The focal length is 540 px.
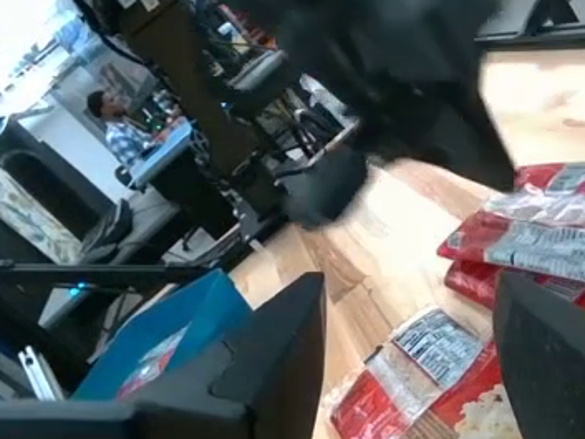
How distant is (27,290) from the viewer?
880 millimetres

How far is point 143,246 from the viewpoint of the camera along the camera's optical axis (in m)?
1.25

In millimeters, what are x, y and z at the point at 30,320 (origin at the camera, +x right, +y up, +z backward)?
(-382, -149, -846)

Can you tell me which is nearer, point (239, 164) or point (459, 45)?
point (459, 45)

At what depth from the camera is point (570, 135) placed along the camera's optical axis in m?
0.46

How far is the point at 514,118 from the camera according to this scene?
1.834 feet

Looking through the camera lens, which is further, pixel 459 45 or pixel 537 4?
pixel 537 4

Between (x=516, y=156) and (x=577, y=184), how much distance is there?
0.17m

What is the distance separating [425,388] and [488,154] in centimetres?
13.9

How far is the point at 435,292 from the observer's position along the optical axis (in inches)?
16.84

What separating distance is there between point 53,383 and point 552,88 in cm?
77.0

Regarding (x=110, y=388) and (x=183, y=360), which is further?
(x=110, y=388)

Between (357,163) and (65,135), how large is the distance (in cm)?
456.8

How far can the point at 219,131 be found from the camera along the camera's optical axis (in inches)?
28.20

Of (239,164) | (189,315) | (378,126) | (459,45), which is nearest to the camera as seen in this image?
(459,45)

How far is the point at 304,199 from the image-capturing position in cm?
25.1

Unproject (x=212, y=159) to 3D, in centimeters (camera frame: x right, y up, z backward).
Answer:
(-10.4, 8.0, -73.6)

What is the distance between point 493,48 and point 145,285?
647 mm

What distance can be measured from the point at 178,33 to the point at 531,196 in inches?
15.78

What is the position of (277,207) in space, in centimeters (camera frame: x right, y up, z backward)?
(-2.0, 1.8, -81.7)

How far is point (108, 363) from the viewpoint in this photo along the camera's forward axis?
2.203 ft

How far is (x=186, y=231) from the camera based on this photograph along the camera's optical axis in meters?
1.32

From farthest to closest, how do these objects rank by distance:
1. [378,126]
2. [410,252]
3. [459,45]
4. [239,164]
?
[239,164]
[410,252]
[378,126]
[459,45]
